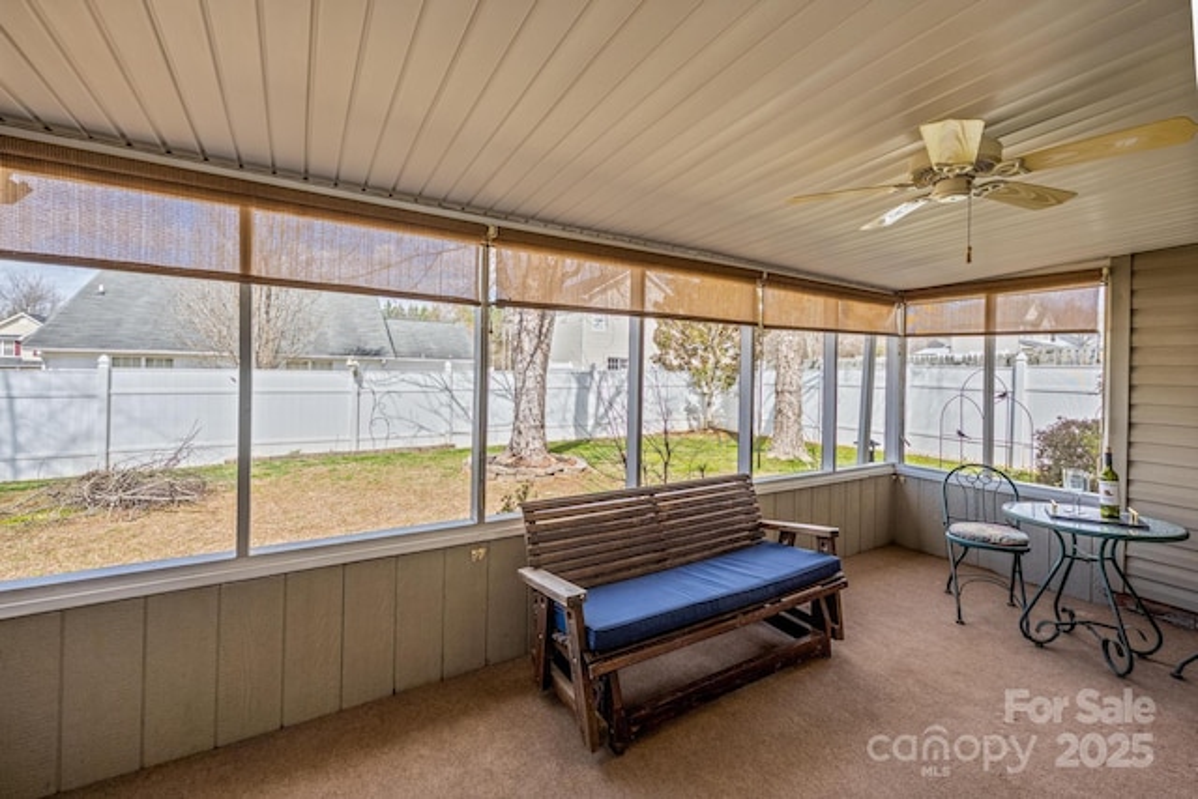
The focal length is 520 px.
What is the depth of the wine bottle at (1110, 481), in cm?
292.4
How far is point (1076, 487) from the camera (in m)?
3.35
